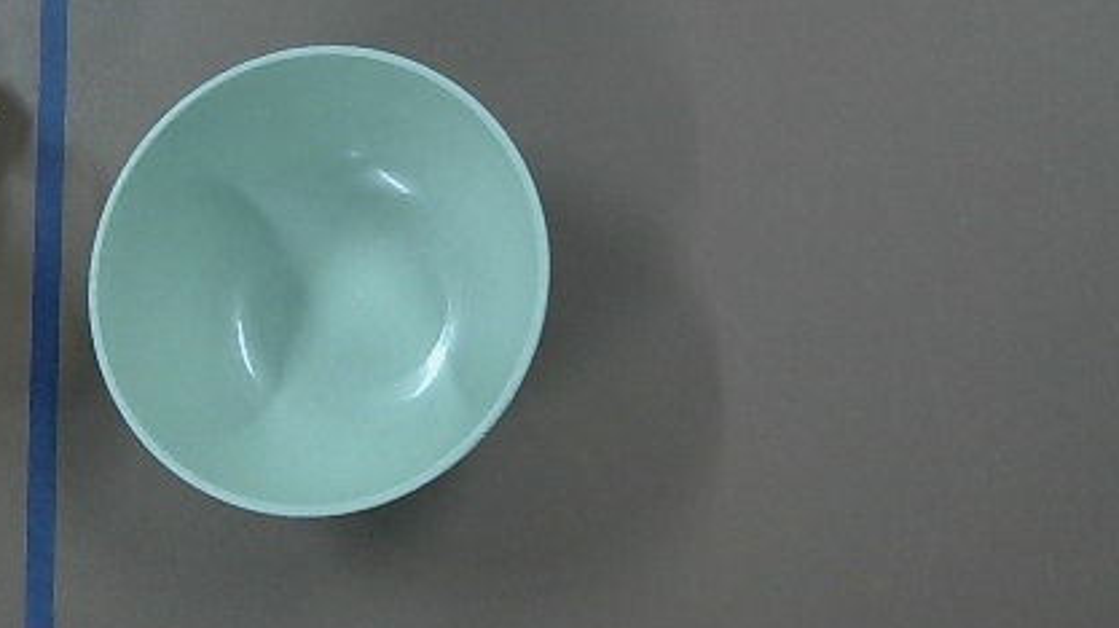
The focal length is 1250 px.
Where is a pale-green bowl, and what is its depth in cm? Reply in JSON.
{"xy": [317, 280], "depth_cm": 40.4}
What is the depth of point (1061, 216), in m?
0.376
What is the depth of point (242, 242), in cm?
39.9
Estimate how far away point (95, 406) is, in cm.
41.6
